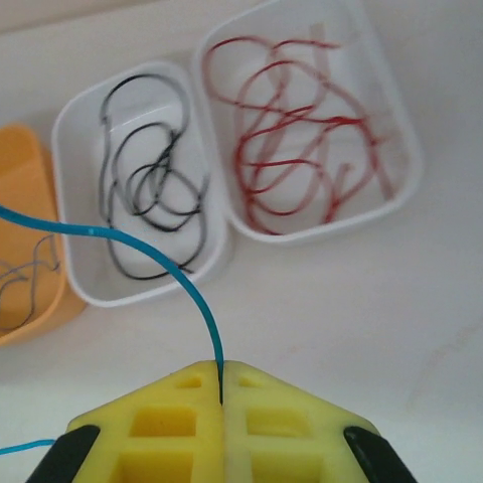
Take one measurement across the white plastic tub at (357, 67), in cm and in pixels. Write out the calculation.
Real size: about 16.8 cm
Opposite edges: (208, 150), (396, 86)
Size in pixels = sqrt((396 - 208)^2 + (150 - 86)^2) = 199 px
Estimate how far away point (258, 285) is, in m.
0.385
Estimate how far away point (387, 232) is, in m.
0.362
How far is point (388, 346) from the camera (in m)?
0.338
